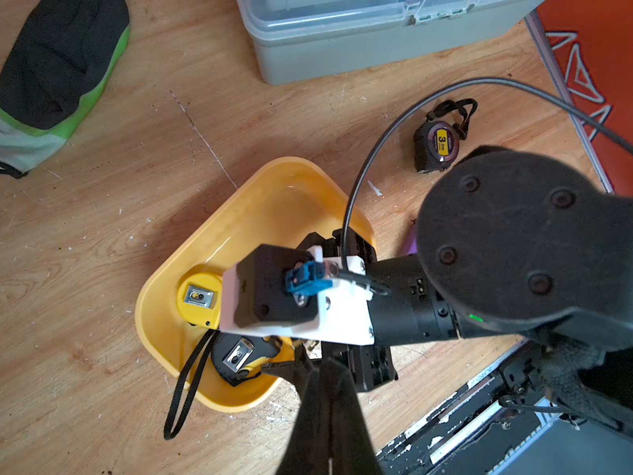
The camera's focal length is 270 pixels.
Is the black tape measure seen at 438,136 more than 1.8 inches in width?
yep
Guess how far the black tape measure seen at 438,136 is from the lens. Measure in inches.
Roughly 14.5 inches.
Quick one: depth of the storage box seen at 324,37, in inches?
Its depth is about 11.1 inches.
